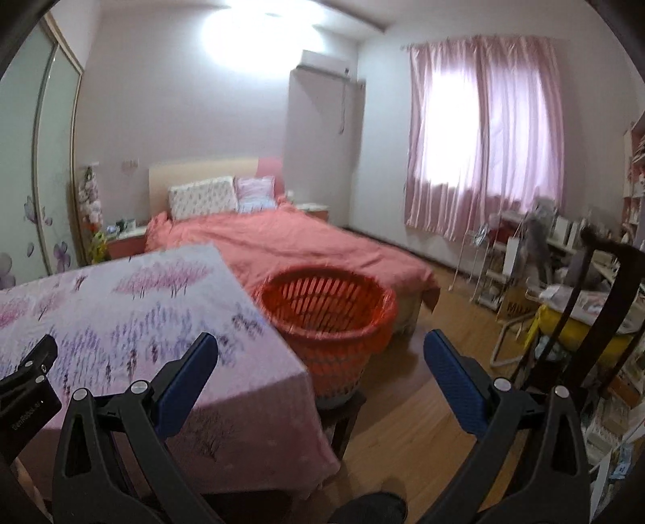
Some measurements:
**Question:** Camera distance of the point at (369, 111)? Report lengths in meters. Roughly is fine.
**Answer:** 2.74 m

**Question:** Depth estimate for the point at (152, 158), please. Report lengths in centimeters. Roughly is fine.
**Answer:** 177 cm

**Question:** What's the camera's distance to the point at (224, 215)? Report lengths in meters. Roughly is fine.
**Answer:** 2.07 m

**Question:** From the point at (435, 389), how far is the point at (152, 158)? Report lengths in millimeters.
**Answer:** 2766 mm

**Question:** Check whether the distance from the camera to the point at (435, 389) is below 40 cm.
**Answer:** No

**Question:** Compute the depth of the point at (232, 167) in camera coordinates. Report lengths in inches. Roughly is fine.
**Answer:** 88 in

